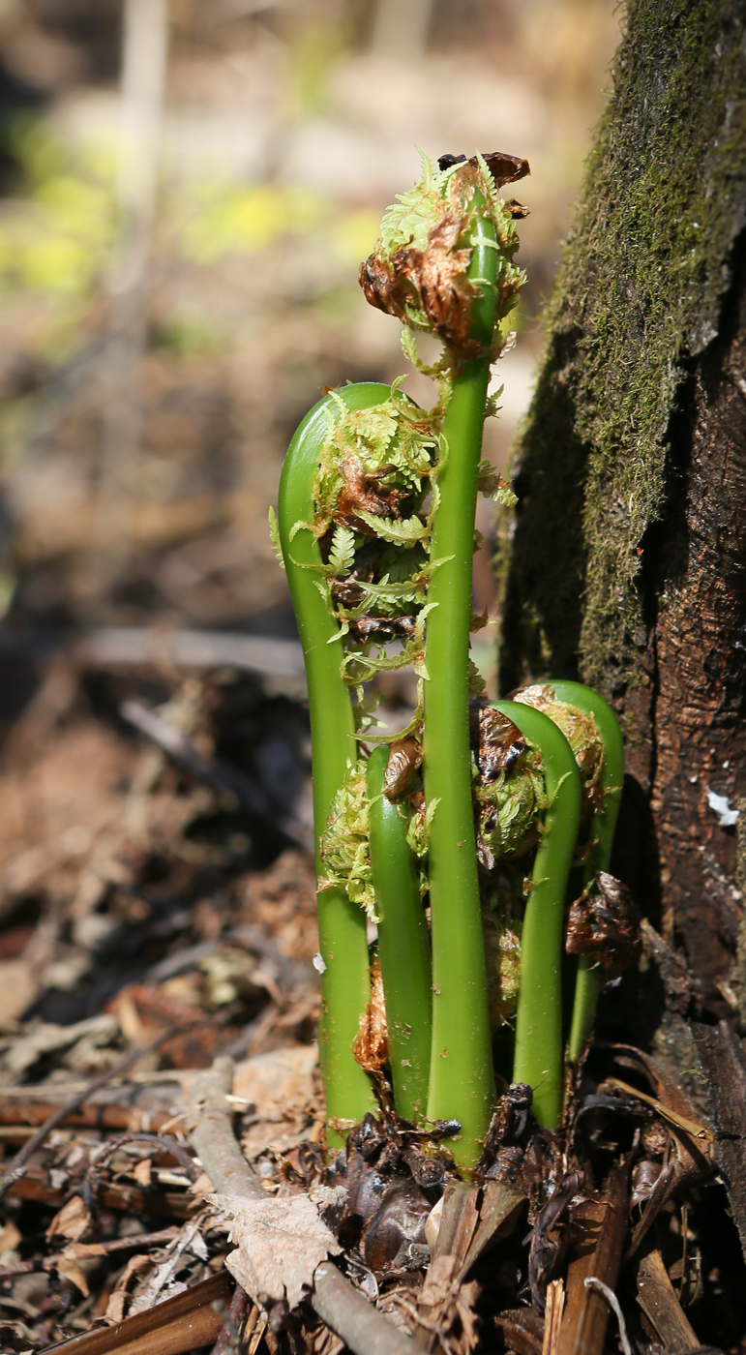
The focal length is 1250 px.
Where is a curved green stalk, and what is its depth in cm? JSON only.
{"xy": [451, 755], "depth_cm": 19.0}
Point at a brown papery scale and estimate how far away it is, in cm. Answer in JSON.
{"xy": [373, 1027], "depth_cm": 20.8}
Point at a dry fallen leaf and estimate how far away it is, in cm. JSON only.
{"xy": [277, 1244], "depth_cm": 19.7}
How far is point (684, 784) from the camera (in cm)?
22.9
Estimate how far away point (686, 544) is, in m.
0.21
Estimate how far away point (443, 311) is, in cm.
17.7
